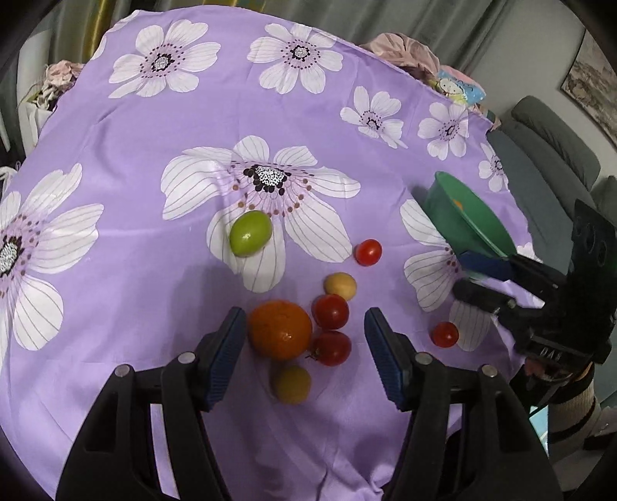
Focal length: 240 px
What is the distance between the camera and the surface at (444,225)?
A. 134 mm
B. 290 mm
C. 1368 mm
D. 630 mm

B.

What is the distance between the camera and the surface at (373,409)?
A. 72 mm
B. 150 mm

B.

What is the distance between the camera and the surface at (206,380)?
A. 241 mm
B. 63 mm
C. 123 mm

B.

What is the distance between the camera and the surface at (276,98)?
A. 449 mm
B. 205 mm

A.

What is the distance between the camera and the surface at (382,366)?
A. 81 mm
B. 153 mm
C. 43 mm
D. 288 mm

A.

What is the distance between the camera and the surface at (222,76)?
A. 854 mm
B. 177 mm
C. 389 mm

C.

